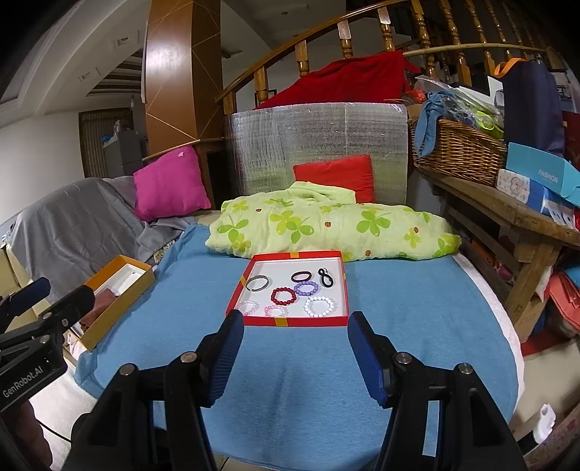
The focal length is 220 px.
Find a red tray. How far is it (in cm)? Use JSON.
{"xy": [290, 320], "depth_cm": 44.7}
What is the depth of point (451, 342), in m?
0.349
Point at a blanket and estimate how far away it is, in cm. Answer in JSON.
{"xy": [308, 380], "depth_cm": 34.2}
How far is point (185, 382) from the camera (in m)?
0.062
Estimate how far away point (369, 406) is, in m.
0.285
